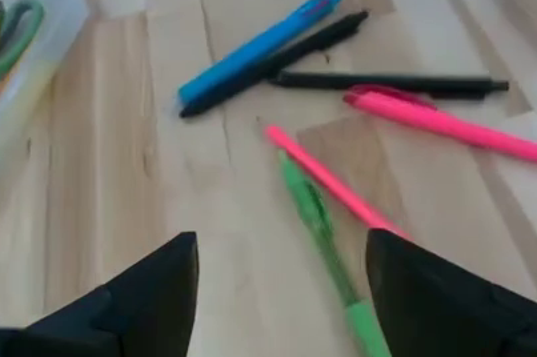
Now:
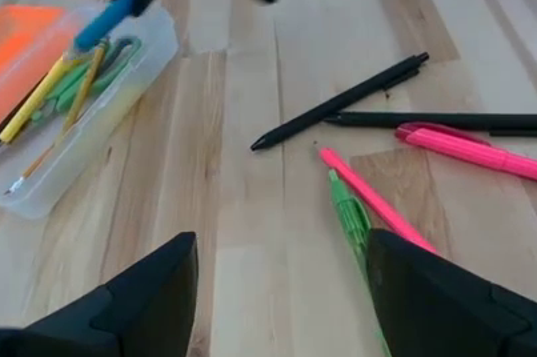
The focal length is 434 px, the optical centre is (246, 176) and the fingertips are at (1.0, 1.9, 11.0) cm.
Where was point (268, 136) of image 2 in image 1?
[200, 100]
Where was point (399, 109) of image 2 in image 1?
[340, 72]
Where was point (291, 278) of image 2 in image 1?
[254, 271]
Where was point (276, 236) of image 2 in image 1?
[233, 226]
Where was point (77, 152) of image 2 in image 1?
out of view
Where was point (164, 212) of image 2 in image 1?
[105, 211]
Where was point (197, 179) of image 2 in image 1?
[136, 168]
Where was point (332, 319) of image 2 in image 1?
[301, 310]
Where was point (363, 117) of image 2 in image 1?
[304, 80]
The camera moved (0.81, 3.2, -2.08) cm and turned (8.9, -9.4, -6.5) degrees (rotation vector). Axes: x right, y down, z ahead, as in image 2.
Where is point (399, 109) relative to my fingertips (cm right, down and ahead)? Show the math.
In image 1: (340, 72)
Lens distortion: small
Without the rotation = (340, 72) rotated by (-8.9, 9.4, 6.5) degrees = (423, 153)
Disparity in y = 153 - 109 = 44 px
Pixels from centre = 153 - 176 = -23 px
Depth = (focal length × move down - pixels from centre × move ahead) / disparity = (434 × 3.2 - (-23) × (-2.08)) / 44 = (1388.8 - 47.84) / 44 = 1340.96 / 44 = 30.5 cm
Right of the camera = (x - centre x) × depth / focal length = (399 - 246) × 30.5 / 434 = 10.8 cm
Down from the camera = (y - centre y) × depth / focal length = (109 - 176) × 30.5 / 434 = -4.7 cm
From the fingertips = (right, down, depth) - fingertips = (10.8, -4.7, 30.5) - (1.0, 1.9, 11.0) = (9.8, -6.6, 19.5) cm
Would the fingertips close on that exact spot? no
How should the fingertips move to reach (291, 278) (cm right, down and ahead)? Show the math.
In image 1: (254, 271)
Lens distortion: small
Without the rotation = (254, 271) rotated by (-8.9, 9.4, 6.5) degrees = (313, 351)
Disparity in y = 351 - 278 = 73 px
Pixels from centre = 351 - 176 = 175 px
Depth = (focal length × move down - pixels from centre × move ahead) / disparity = (434 × 3.2 - 175 × (-2.08)) / 73 = (1388.8 - (-364)) / 73 = 1752.8 / 73 = 24.0 cm
Right of the camera = (x - centre x) × depth / focal length = (291 - 246) × 24.0 / 434 = 2.5 cm
Down from the camera = (y - centre y) × depth / focal length = (278 - 176) × 24.0 / 434 = 5.6 cm
From the fingertips = (right, down, depth) - fingertips = (2.5, 5.6, 24.0) - (1.0, 1.9, 11.0) = (1.5, 3.7, 13.0) cm
Would the fingertips close on that exact spot? no
